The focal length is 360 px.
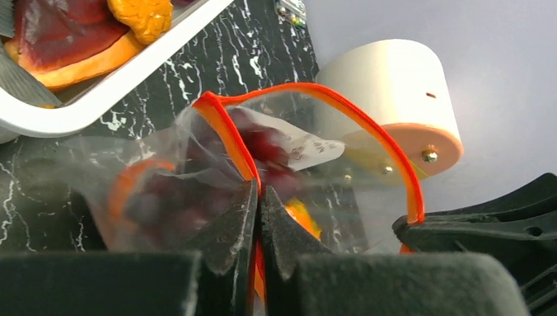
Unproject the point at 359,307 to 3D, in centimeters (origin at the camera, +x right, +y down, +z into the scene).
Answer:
(0.7, 1.3, 3.2)

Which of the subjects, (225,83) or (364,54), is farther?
(364,54)

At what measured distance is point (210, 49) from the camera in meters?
0.55

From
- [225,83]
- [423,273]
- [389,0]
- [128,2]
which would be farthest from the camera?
[389,0]

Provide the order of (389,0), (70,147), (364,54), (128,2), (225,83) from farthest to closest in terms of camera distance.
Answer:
1. (389,0)
2. (364,54)
3. (225,83)
4. (70,147)
5. (128,2)

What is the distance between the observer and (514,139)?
66.1 cm

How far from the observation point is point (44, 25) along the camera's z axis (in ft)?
0.84

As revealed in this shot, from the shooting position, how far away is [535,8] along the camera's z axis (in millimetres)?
625

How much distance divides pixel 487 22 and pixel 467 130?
0.20m

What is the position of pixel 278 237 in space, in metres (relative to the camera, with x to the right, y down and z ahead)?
(0.000, 0.020, 0.089)

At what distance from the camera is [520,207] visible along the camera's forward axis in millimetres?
249

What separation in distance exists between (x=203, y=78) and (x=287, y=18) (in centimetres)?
32.5

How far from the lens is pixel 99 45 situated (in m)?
0.30

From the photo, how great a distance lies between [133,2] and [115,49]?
0.150 ft

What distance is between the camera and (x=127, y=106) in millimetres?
408

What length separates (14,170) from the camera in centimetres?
30.3

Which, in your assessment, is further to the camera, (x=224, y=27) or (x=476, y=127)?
(x=476, y=127)

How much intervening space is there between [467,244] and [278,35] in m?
0.58

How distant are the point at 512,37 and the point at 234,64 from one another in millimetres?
502

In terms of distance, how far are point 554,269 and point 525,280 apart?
1.8 centimetres

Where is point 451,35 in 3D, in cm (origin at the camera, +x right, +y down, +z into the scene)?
(34.1, -24.2, 70.4)

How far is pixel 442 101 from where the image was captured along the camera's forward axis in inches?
22.29

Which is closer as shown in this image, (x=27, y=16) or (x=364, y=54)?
(x=27, y=16)
